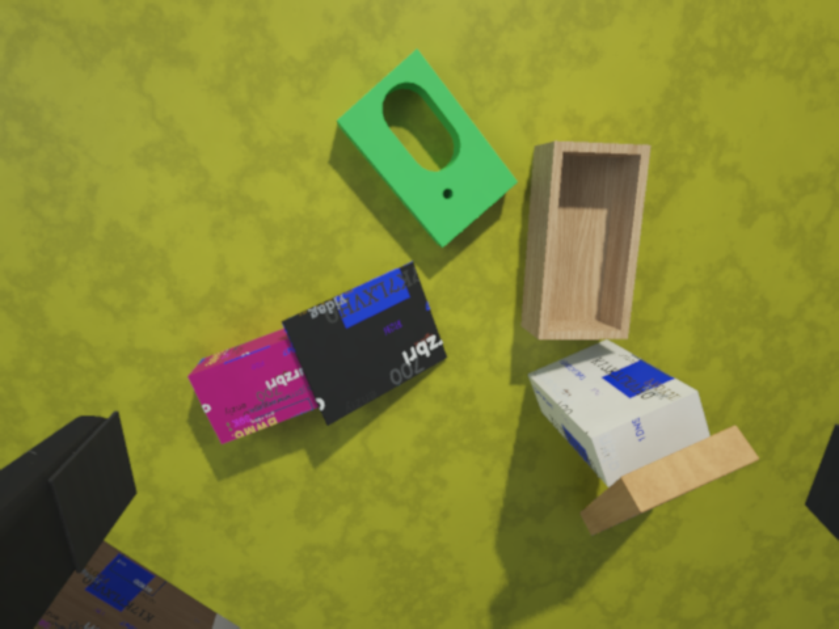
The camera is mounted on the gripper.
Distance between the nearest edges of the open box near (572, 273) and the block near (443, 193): 1.9 cm
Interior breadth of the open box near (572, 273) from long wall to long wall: 6.0 cm
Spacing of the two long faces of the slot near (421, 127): 3.7 cm
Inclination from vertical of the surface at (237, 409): 90 deg
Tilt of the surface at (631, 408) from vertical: 0 deg
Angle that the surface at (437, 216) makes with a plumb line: 90 deg
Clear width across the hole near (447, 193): 0.8 cm
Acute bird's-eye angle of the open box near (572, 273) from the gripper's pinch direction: 90 deg
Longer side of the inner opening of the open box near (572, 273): 13.3 cm
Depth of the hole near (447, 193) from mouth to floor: 1.4 cm
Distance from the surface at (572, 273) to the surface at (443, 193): 12.7 cm
